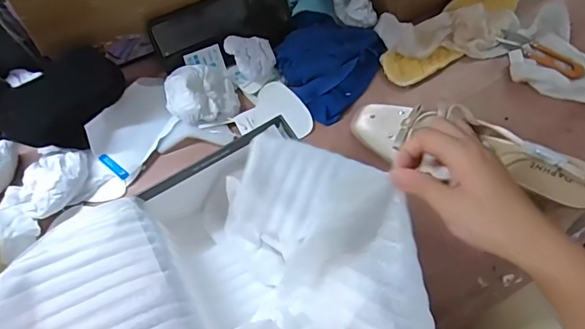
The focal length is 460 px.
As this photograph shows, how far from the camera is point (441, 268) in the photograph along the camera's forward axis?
1.471 ft

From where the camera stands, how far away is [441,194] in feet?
1.083

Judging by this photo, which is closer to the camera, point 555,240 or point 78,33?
point 555,240

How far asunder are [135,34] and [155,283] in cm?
31.7

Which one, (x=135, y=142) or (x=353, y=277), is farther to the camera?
(x=135, y=142)

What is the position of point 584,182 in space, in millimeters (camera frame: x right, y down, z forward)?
(257, 16, 395)

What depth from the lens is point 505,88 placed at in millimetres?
533

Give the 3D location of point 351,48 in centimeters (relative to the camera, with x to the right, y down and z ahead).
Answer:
(7.2, -13.9, 54.3)

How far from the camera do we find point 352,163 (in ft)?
1.221

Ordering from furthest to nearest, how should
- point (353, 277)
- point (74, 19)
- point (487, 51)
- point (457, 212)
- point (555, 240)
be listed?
point (487, 51) > point (74, 19) > point (353, 277) > point (457, 212) > point (555, 240)

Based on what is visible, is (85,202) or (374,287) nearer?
(374,287)

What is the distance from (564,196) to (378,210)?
0.610ft

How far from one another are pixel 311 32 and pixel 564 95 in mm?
298

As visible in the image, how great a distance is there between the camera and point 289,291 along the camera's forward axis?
0.387 meters

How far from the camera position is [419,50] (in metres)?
0.531

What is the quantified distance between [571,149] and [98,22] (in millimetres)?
537

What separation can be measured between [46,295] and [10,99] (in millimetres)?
252

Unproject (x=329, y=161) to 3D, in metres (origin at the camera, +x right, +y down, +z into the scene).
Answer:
(0.031, -0.003, 0.374)

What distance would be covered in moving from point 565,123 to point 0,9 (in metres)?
0.609

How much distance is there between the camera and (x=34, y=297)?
360 mm

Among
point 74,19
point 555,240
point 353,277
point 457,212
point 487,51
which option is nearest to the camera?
point 555,240

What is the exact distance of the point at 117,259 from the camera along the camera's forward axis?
0.385 metres

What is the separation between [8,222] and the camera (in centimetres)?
47.2
